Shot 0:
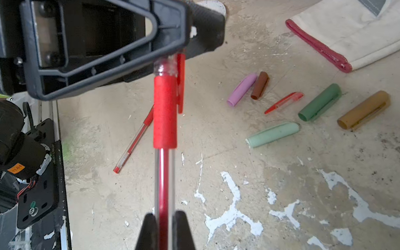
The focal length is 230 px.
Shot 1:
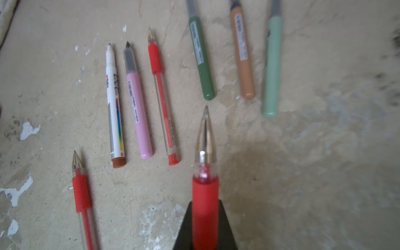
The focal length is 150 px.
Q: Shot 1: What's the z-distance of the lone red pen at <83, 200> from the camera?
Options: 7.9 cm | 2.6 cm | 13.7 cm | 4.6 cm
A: 13.7 cm
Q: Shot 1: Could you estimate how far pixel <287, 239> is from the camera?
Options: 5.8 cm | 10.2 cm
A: 10.2 cm
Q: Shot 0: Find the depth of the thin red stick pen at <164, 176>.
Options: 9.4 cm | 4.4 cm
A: 9.4 cm
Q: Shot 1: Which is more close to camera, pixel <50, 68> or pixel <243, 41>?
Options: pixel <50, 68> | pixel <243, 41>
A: pixel <243, 41>
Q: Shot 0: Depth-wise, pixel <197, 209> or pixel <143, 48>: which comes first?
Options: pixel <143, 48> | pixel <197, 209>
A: pixel <143, 48>
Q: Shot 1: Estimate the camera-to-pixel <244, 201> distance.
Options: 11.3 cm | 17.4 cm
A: 11.3 cm
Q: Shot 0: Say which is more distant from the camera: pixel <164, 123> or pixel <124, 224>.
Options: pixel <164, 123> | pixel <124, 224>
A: pixel <124, 224>
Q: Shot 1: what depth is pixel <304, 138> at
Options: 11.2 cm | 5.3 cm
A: 11.2 cm
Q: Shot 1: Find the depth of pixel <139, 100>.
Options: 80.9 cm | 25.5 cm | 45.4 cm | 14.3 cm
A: 14.3 cm
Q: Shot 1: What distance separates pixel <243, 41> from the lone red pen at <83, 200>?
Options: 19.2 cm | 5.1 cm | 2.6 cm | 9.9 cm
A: 19.2 cm
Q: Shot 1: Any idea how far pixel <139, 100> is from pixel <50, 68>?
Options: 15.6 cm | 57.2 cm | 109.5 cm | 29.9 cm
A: 15.6 cm
